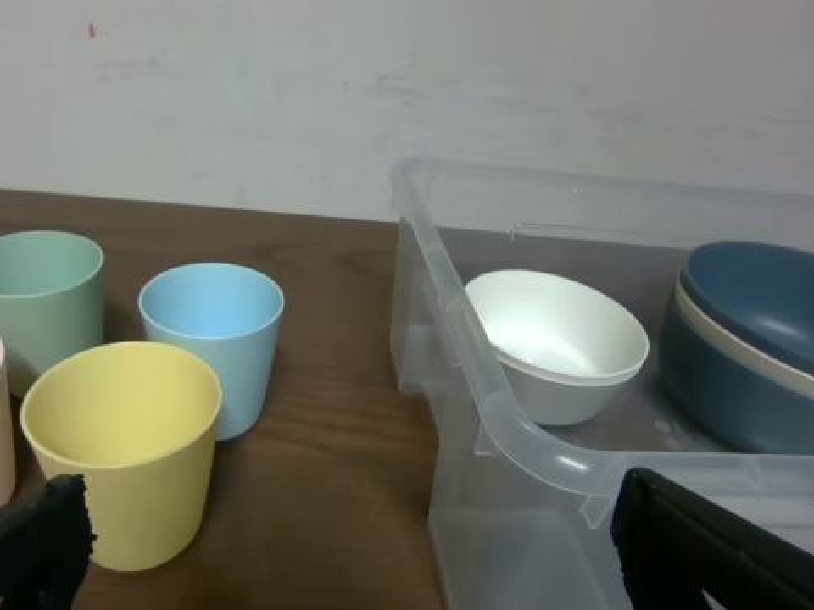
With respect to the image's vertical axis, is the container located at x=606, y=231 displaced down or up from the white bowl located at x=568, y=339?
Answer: Up
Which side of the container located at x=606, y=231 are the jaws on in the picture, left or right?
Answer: Left
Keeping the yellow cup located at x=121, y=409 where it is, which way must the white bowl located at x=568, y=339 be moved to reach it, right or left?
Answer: Left
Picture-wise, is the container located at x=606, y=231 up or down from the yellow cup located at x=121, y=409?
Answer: Up
